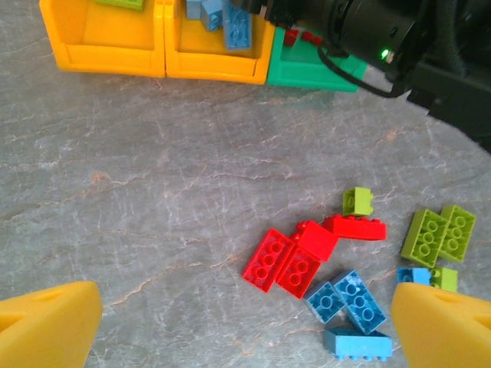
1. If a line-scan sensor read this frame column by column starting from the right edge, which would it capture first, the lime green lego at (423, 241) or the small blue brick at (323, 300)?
the lime green lego
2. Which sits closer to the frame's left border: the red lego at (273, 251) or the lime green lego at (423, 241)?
the red lego
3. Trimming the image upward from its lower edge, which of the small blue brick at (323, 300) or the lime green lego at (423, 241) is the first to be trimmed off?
the small blue brick
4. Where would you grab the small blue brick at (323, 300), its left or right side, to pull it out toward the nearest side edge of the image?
right
